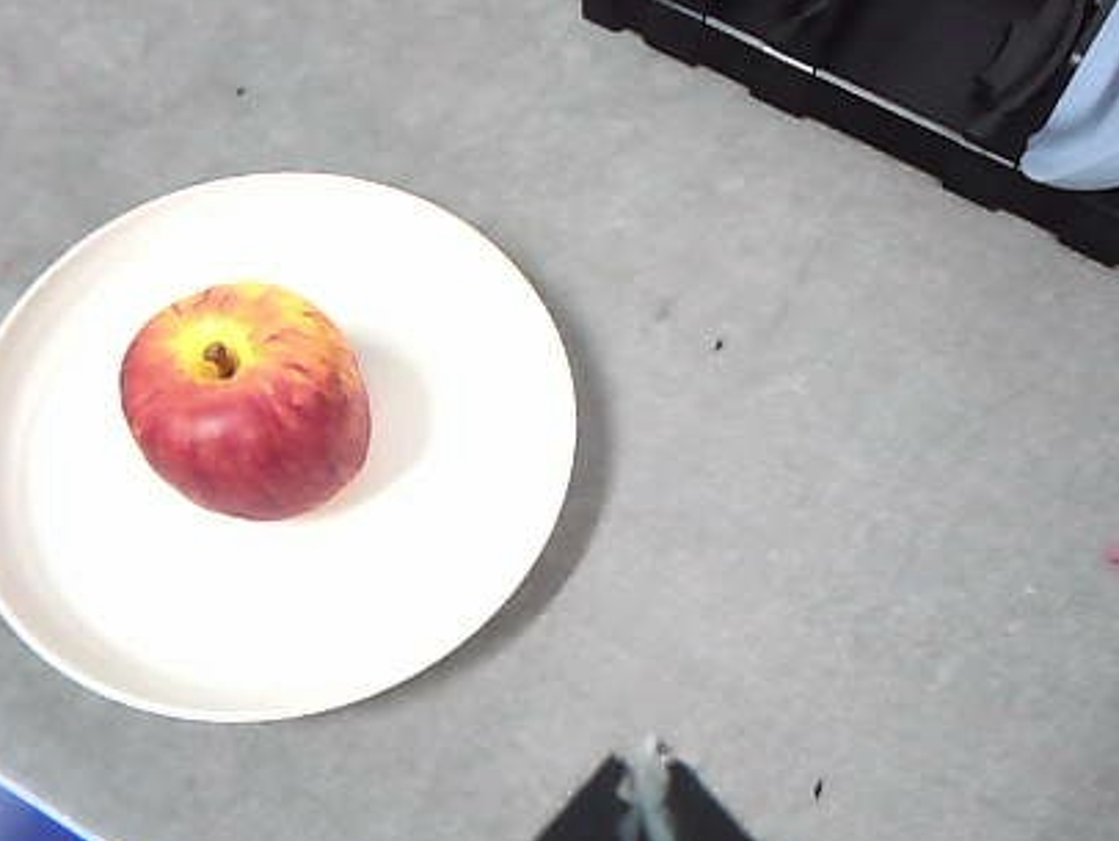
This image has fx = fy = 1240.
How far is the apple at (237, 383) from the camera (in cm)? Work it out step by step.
True size ≈ 7.1 cm
Opposite edges: (194, 296), (301, 511)
Size in the image = sqrt((301 - 194)^2 + (511 - 296)^2) = 240 px
Distance = focal length * true size / size in the image = 1240 * 7.1 / 240 = 36.7 cm
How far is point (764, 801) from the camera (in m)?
0.398
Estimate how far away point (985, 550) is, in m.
0.431
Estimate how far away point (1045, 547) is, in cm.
43.2
